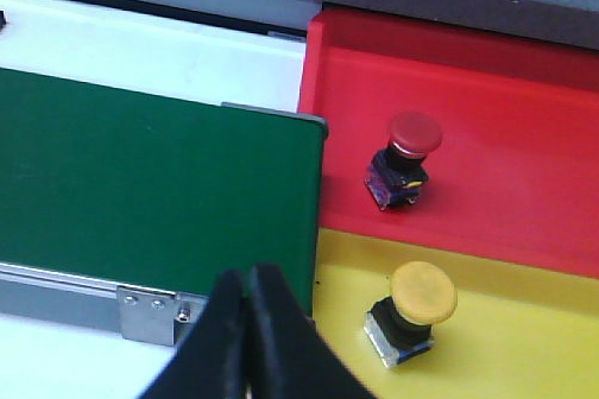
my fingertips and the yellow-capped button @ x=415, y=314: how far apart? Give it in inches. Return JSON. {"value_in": 9.5}
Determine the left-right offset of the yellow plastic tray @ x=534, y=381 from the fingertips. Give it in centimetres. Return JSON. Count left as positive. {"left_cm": -18.4}
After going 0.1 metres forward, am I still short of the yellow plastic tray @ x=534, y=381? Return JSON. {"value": true}
